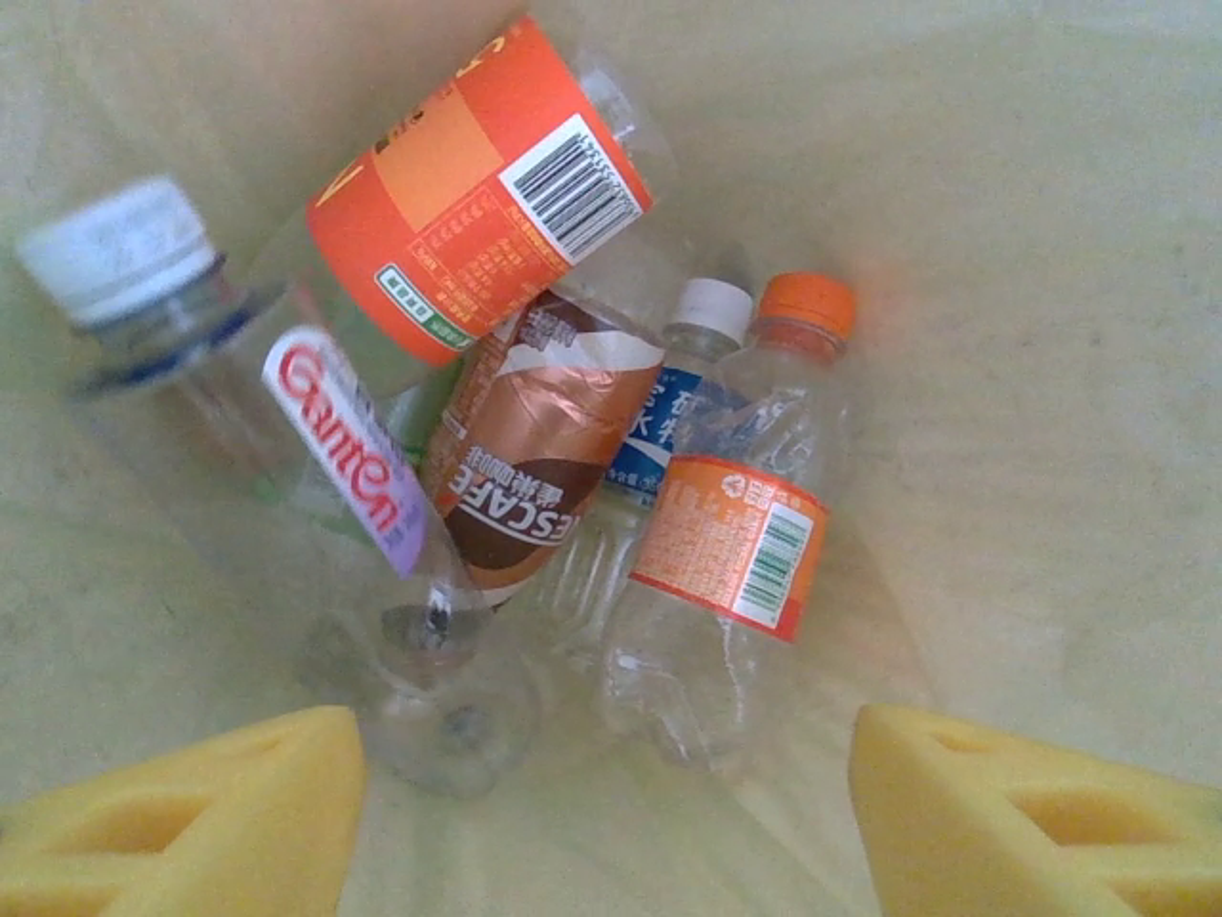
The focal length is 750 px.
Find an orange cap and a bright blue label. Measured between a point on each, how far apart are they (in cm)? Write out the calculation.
Orange cap: at (816, 300), depth ≈ 23.6 cm
Bright blue label: at (642, 459), depth ≈ 26.5 cm
Difference in the image plane ≈ 7.3 cm
Depth difference = 26.5 - 23.6 = 2.9 cm
Total distance = √(difference in the image plane² + depth difference²) = √(7.3² + 2.9²) = 7.9 cm
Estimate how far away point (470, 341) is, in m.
0.199
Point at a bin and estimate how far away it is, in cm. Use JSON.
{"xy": [999, 163], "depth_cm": 16.3}
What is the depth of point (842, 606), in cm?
24.6
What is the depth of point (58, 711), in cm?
14.7
